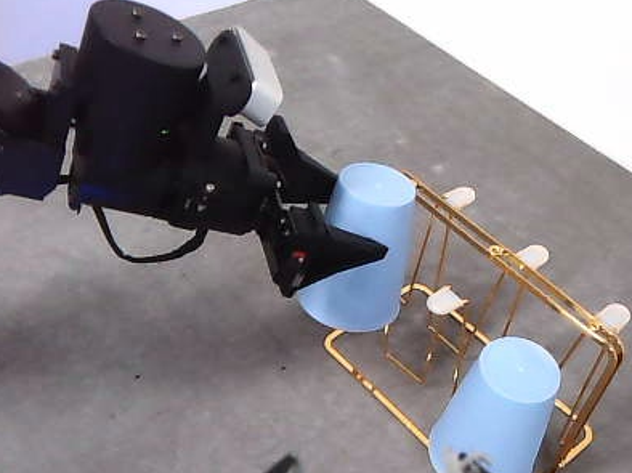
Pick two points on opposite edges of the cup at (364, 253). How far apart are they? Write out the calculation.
Physical size ≈ 12.8 cm
Edge pixels: (339, 328), (394, 168)
Apparent size = √((394 − 339)² + (328 − 168)²) = 169 px
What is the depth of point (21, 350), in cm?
60.9
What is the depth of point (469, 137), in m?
0.888
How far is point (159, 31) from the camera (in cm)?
38.2
